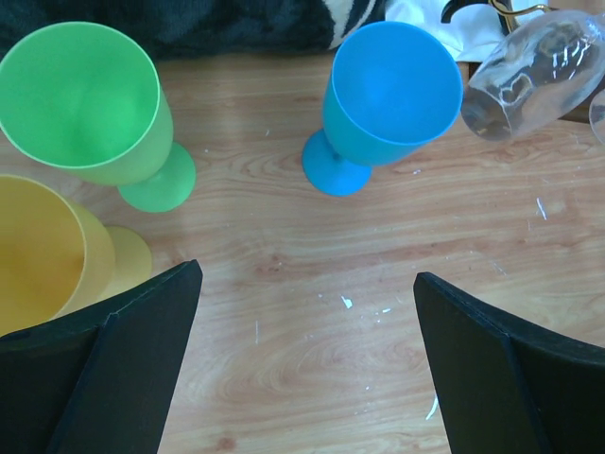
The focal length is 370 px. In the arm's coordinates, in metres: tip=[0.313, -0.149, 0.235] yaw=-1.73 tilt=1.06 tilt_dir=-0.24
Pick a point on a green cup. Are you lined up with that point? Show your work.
Green cup: pixel (85, 109)
Where the gripper would land if lowered vertically: (275, 289)
Error right in the picture ≈ -0.145 m
Error up in the picture ≈ 0.117 m
Picture right, in the arm's axes = (cos(yaw), sin(yaw)) = (cos(-1.73), sin(-1.73)) = (-0.159, -0.987)
Picture up, in the arm's axes = (-sin(yaw), cos(yaw)) = (0.987, -0.159)
Move = error right × picture right + error up × picture up = -0.145 × (-0.159, -0.987) + 0.117 × (0.987, -0.159) = (0.139, 0.125) m
New position = tip + move = (0.313, -0.149) + (0.139, 0.125) = (0.452, -0.024) m
Distance to move = √(0.139² + 0.125²) = 0.187 m
Lined up (within 0.02 m)? 0.187 ≥ 0.02, so no
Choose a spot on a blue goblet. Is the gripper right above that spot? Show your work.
Blue goblet: pixel (393, 94)
Where the gripper would land if lowered vertically: (275, 289)
Error right in the picture ≈ 0.075 m
Error up in the picture ≈ 0.144 m
Picture right, in the arm's axes = (cos(yaw), sin(yaw)) = (cos(-1.73), sin(-1.73)) = (-0.159, -0.987)
Picture up, in the arm's axes = (-sin(yaw), cos(yaw)) = (0.987, -0.159)
Move = error right × picture right + error up × picture up = 0.075 × (-0.159, -0.987) + 0.144 × (0.987, -0.159) = (0.130, -0.097) m
New position = tip + move = (0.313, -0.149) + (0.130, -0.097) = (0.443, -0.246) m
Distance to move = √(0.130² + (-0.097)²) = 0.162 m
Lined up (within 0.02 m)? 0.162 ≥ 0.02, so no
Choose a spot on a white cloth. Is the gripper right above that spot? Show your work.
White cloth: pixel (474, 33)
Where the gripper would land if lowered vertically: (275, 289)
Error right in the picture ≈ 0.206 m
Error up in the picture ≈ 0.286 m
Picture right, in the arm's axes = (cos(yaw), sin(yaw)) = (cos(-1.73), sin(-1.73)) = (-0.159, -0.987)
Picture up, in the arm's axes = (-sin(yaw), cos(yaw)) = (0.987, -0.159)
Move = error right × picture right + error up × picture up = 0.206 × (-0.159, -0.987) + 0.286 × (0.987, -0.159) = (0.250, -0.249) m
New position = tip + move = (0.313, -0.149) + (0.250, -0.249) = (0.563, -0.398) m
Distance to move = √(0.250² + (-0.249)²) = 0.353 m
Lined up (within 0.02 m)? 0.353 ≥ 0.02, so no
